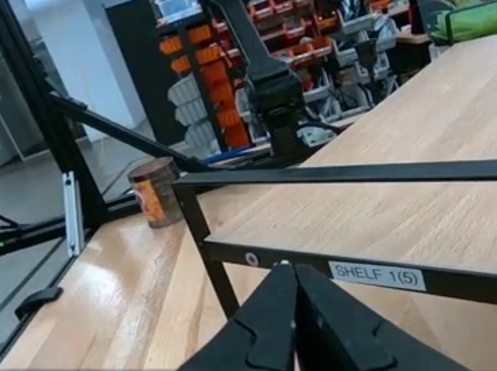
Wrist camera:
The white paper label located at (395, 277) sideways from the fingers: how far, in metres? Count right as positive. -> 0.042
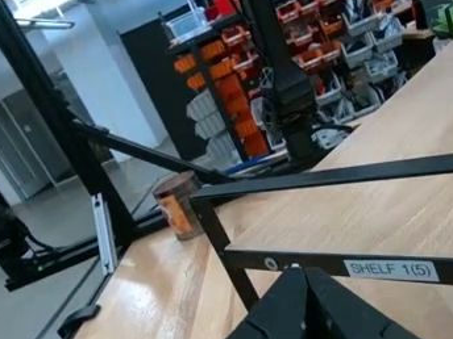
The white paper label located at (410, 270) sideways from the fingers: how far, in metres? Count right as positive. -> 0.044
